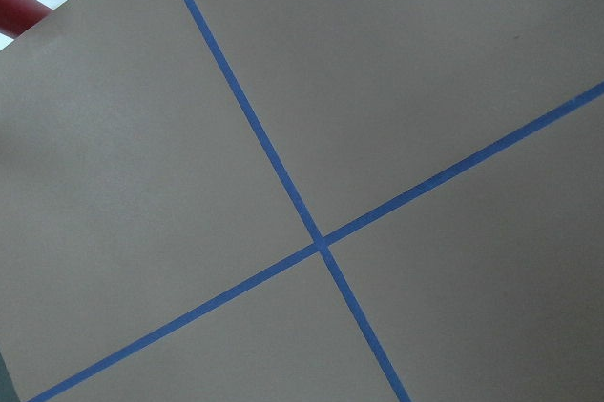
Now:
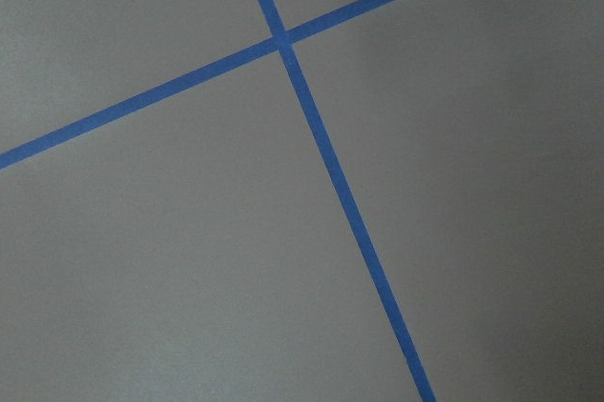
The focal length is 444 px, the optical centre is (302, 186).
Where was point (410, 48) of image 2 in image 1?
[418, 240]
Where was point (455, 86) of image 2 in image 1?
[458, 266]
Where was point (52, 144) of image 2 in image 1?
[171, 329]
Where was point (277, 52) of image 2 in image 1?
[317, 253]
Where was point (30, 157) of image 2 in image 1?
[157, 340]
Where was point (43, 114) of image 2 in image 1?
[164, 309]
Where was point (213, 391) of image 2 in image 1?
out of view
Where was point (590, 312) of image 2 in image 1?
out of view
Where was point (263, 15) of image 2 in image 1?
[306, 227]
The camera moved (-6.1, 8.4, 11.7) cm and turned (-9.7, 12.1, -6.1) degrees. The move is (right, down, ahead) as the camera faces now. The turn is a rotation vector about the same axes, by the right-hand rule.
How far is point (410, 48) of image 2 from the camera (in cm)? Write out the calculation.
In image 1: (418, 240)
Lens distortion: small
With the camera's turn undone = (418, 240) rotated by (9.7, -12.1, 6.1) degrees = (319, 171)
Parallax in y = 171 - 48 = 123 px
Pixels from centre = 171 - 186 = -15 px
Depth = (focal length * move down - pixels from centre * move ahead) / parallax = (444 * 8.4 - (-15) * 11.7) / 123 = (3729.6 - (-175.5)) / 123 = 3905.1 / 123 = 31.7 cm
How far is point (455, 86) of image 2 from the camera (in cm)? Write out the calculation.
In image 1: (458, 266)
Lens distortion: small
With the camera's turn undone = (458, 266) rotated by (9.7, -12.1, 6.1) degrees = (352, 198)
Parallax in y = 198 - 86 = 112 px
Pixels from centre = 198 - 186 = 12 px
Depth = (focal length * move down - pixels from centre * move ahead) / parallax = (444 * 8.4 - 12 * 11.7) / 112 = (3729.6 - 140.4) / 112 = 3589.2 / 112 = 32.0 cm
